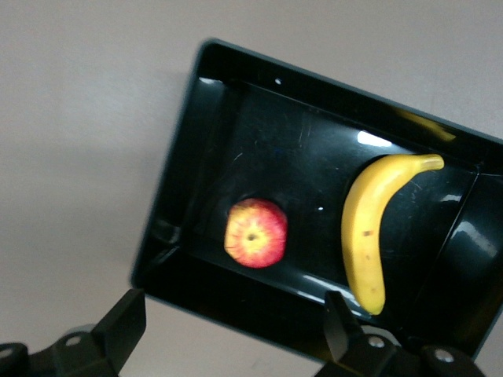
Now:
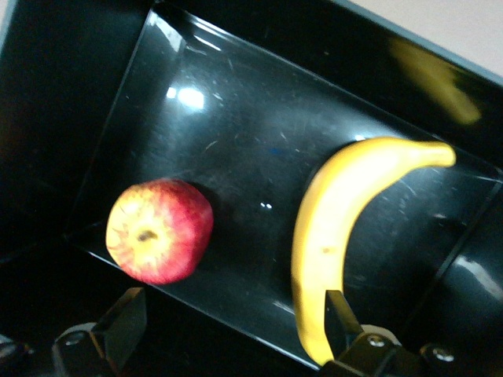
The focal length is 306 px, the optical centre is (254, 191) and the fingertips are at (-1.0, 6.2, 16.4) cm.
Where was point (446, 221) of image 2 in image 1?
[444, 204]
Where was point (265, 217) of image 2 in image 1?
[319, 216]
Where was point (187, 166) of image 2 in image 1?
[260, 186]
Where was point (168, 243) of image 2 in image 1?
[268, 239]
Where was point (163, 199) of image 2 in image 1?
[261, 212]
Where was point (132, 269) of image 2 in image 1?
[244, 259]
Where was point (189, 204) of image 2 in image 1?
[277, 214]
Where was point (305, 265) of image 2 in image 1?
[354, 245]
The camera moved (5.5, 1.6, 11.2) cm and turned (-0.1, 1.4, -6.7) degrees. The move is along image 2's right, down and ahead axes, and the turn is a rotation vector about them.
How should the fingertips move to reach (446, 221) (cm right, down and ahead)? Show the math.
Same point in image 1: (444, 204)
Lens distortion: small, but there's too little parallax to triangulate reliably
Estimated depth ≈ 23.7 cm
Right of the camera ≈ 15.1 cm
Down from the camera ≈ 2.3 cm
Offset = (right, down, depth) − fingertips = (15.1, 2.3, 23.7) − (-1.0, 6.2, 16.4) = (16.1, -3.9, 7.3) cm
Is that point where the fingertips would close? no
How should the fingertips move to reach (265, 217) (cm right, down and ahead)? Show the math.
Same point in image 1: (319, 216)
Lens distortion: small
With the camera's turn undone = (319, 216) rotated by (0.1, -1.4, 6.7) degrees = (308, 222)
Disparity in x = 308 − 265 = 43 px
Pixels from centre = 308 − 254 = 54 px
Depth = (focal length × move right − pixels from centre × move ahead) ÷ disparity = (306 × 5.5 − 54 × 11.2) ÷ 43 = (1683 − 604.8) ÷ 43 = 1078.2 ÷ 43 = 25.1 cm
Right of the camera = (x − centre x) × depth ÷ focal length = (265 − 254) × 25.1 ÷ 306 = 0.9 cm
Down from the camera = (y − centre y) × depth ÷ focal length = (217 − 191) × 25.1 ÷ 306 = 2.1 cm
Offset = (right, down, depth) − fingertips = (0.9, 2.1, 25.1) − (-1.0, 6.2, 16.4) = (1.9, -4.1, 8.7) cm
Is that point where the fingertips would close? no
